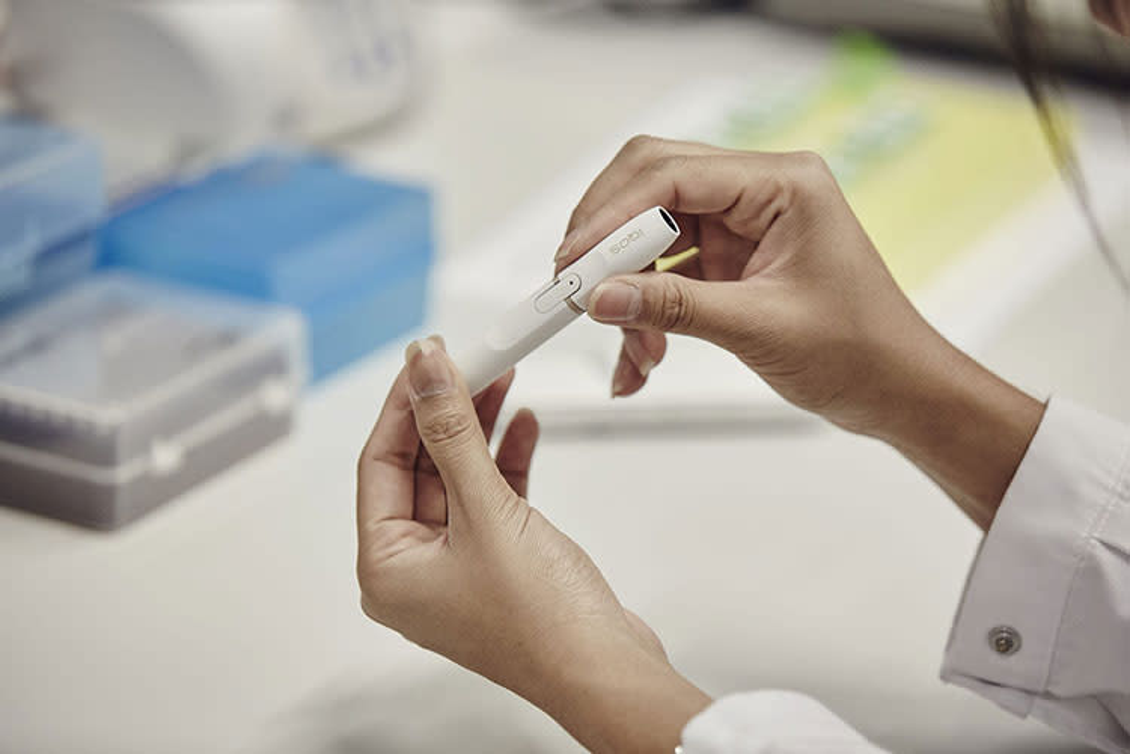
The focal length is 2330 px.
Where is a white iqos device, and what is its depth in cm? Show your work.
Pixel: (565, 296)
Opposite edges: (463, 376), (669, 214)
Size in pixels = √((669 − 463)² + (376 − 214)²) = 262 px
Real size ≈ 8.1 cm
Distance from the camera = focal length × real size ÷ size in pixels = 2330 × 8.1 ÷ 262 = 72.0 cm
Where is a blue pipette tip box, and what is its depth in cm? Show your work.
Pixel: (291, 245)
Opposite edges: (116, 214), (427, 272)
Size in pixels = √((427 − 116)² + (272 − 214)²) = 316 px
Real size ≈ 13.0 cm
Distance from the camera = focal length × real size ÷ size in pixels = 2330 × 13.0 ÷ 316 = 95.9 cm
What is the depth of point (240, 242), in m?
0.940
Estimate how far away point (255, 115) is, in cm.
106.4
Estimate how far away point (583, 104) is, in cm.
122.5
